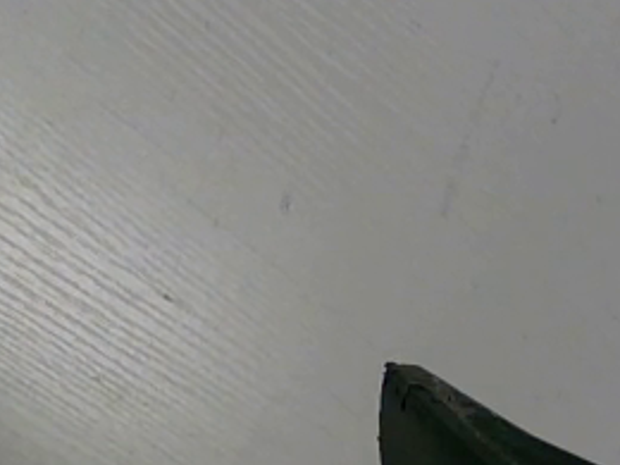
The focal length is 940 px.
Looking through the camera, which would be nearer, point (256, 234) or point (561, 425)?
point (256, 234)

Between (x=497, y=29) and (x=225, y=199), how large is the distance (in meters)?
0.129

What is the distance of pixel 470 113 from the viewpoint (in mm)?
350

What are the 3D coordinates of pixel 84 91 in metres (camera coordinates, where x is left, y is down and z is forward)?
(0.068, -0.042, 0.277)

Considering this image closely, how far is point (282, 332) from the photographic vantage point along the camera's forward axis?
0.992 ft

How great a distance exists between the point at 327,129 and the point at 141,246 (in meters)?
0.078

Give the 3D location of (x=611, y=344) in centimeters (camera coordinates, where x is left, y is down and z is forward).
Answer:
(-11.2, 4.3, 37.3)

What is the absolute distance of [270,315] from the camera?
301mm

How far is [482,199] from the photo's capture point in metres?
0.349

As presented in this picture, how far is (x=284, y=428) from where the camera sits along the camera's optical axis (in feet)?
0.982

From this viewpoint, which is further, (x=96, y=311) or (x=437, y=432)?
(x=96, y=311)

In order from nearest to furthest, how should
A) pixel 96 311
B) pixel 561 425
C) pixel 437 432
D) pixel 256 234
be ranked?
pixel 437 432 < pixel 96 311 < pixel 256 234 < pixel 561 425

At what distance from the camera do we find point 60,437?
26.2 centimetres

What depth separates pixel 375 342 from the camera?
12.59 inches

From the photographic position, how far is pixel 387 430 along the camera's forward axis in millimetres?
148

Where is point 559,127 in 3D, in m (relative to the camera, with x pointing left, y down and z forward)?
(-0.091, -0.039, 0.371)

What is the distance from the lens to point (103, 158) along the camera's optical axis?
0.278 m

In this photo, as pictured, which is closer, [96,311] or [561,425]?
[96,311]

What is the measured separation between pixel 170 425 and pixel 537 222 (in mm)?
160

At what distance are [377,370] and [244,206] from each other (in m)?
0.072

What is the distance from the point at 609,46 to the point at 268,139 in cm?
15.6

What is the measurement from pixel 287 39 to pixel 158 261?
0.287ft

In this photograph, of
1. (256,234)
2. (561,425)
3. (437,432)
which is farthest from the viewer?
(561,425)
